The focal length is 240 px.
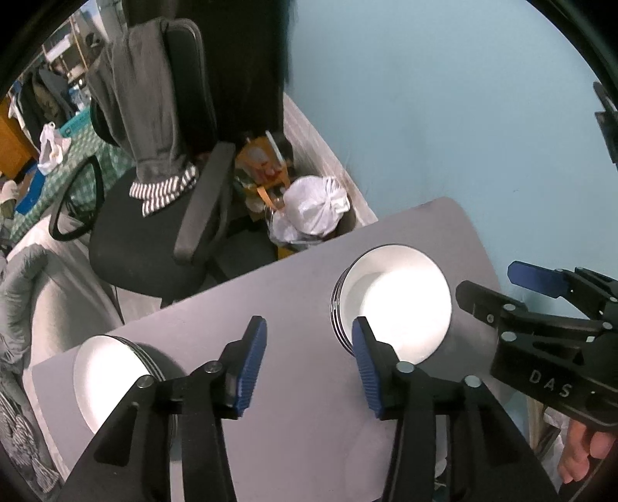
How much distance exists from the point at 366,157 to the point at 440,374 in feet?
1.64

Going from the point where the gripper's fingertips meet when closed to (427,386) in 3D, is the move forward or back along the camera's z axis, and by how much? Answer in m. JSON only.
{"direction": "back", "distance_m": 0.063}

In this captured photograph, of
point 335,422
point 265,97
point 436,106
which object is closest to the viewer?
point 335,422

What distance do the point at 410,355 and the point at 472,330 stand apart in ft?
0.57

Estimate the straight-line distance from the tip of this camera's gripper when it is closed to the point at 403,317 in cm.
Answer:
13.1

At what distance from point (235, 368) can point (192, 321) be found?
0.712ft

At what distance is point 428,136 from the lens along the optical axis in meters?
0.33

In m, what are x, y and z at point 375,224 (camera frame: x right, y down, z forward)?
(0.094, -0.052, 0.317)

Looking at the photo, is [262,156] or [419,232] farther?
[262,156]

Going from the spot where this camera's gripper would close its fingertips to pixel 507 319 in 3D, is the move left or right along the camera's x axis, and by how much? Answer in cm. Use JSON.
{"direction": "right", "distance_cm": 9.6}

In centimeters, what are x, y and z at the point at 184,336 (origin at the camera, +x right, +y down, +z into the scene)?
(-15.3, 9.3, 25.7)

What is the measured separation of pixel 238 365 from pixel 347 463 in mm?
267

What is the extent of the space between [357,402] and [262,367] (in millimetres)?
123

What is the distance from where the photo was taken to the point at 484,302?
102mm

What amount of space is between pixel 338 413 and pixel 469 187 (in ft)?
1.24

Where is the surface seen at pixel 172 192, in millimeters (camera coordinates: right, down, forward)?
(-358, -182, 534)

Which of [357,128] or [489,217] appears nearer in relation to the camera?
[489,217]

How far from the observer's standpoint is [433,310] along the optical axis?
19.9cm

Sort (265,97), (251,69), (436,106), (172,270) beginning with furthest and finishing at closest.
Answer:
(265,97)
(251,69)
(172,270)
(436,106)

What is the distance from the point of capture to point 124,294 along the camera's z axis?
2.945 feet

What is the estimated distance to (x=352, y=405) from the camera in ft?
0.80

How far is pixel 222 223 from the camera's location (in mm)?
541

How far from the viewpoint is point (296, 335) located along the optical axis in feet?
0.88

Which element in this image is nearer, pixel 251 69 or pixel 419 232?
pixel 419 232

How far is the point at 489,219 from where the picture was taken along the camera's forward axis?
0.938 feet

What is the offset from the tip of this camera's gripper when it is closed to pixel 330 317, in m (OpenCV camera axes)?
(0.028, 0.032, 0.145)

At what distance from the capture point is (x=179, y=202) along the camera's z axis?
1.801 ft
